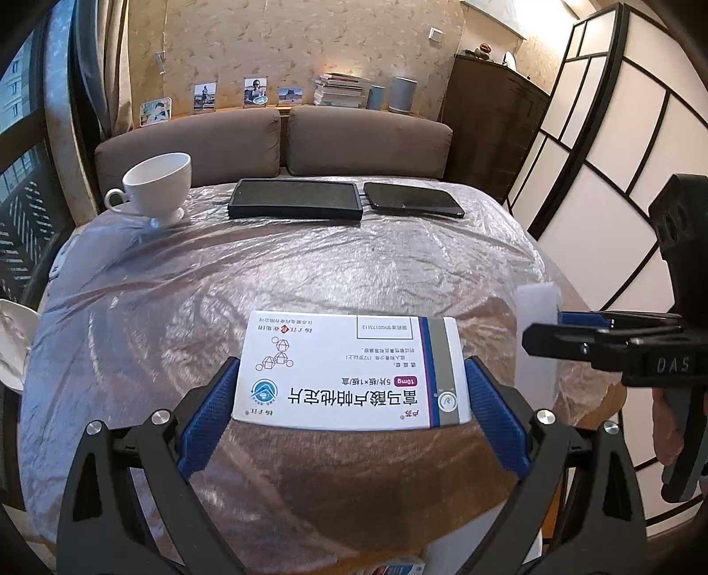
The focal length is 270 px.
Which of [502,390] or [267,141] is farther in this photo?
[267,141]

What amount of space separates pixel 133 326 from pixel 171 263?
7.7 centimetres

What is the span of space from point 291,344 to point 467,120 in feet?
5.740

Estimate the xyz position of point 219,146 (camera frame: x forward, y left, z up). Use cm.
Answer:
(98.0, 58.3, 62.9)

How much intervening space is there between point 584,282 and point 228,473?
44.77 inches

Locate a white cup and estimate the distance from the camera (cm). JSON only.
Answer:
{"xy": [155, 186], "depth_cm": 20.5}

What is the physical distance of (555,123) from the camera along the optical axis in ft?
2.933

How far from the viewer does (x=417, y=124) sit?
4.096 ft

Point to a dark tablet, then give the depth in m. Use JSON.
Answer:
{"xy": [294, 205], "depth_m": 0.289}

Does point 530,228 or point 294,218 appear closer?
point 294,218

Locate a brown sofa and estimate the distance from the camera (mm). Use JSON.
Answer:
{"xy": [275, 142], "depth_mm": 1098}

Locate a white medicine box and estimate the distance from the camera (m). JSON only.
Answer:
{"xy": [350, 369], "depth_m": 0.100}

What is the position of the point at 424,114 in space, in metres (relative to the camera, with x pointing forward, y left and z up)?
(1.471, -0.479, 1.135)

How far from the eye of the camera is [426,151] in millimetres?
1360

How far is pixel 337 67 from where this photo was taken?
1.124 meters

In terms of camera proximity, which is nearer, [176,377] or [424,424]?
[424,424]

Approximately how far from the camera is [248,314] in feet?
0.671

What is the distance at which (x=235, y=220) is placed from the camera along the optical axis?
27.9 cm

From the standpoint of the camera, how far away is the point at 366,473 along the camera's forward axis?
0.140 meters

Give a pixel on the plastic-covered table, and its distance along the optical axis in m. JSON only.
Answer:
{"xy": [283, 274], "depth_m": 0.239}

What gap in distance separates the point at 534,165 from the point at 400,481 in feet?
5.281

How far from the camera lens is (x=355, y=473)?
139 mm
